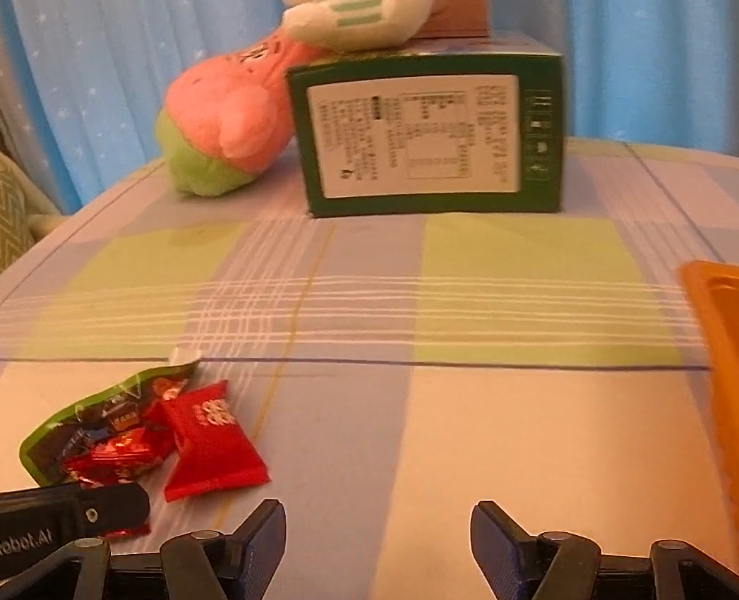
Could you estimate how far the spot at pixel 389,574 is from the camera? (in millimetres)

179 millimetres

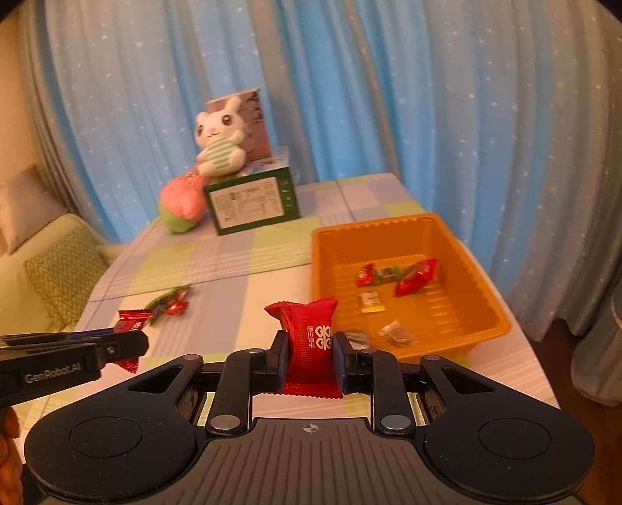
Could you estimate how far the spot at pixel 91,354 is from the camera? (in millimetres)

111 millimetres

